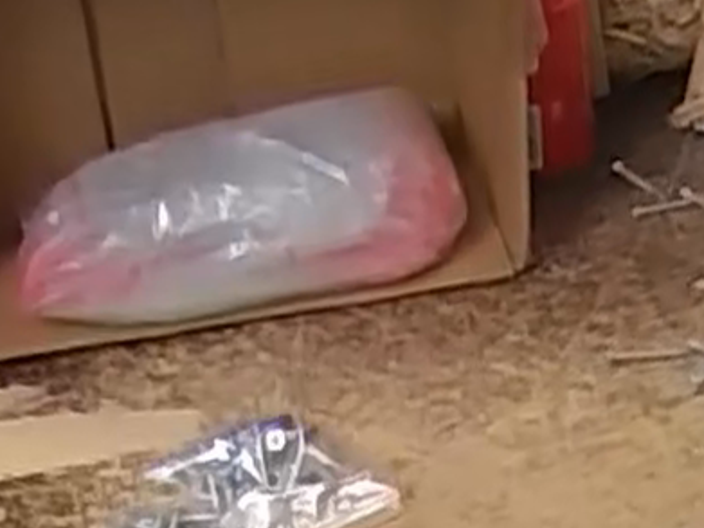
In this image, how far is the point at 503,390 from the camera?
55.1 centimetres

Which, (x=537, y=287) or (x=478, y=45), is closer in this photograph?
(x=537, y=287)

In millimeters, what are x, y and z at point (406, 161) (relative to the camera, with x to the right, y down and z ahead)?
(25, -47, 616)

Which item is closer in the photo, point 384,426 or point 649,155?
point 384,426

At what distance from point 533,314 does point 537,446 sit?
0.356ft

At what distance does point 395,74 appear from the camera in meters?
0.73

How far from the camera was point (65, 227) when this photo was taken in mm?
594

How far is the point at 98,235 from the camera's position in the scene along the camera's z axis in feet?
1.95

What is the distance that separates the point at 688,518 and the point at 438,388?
135 mm

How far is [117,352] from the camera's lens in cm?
62.5

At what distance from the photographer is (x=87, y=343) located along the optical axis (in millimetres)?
624

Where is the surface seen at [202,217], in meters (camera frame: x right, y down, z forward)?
(-0.066, -0.021, 0.599)

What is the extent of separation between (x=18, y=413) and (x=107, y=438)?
52 millimetres

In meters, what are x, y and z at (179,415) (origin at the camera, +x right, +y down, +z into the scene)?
(-0.072, 0.064, 0.568)

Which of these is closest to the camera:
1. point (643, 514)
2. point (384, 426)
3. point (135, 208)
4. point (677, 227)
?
point (643, 514)

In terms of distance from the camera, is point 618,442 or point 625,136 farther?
point 625,136

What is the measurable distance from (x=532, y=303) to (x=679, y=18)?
1.021 feet

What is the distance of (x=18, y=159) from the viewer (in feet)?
2.50

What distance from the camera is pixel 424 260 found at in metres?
0.62

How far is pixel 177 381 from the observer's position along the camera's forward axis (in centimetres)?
59.2

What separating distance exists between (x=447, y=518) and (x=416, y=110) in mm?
302

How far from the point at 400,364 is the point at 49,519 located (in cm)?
15.9

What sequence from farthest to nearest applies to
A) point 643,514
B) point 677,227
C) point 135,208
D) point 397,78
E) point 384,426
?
point 397,78, point 677,227, point 135,208, point 384,426, point 643,514
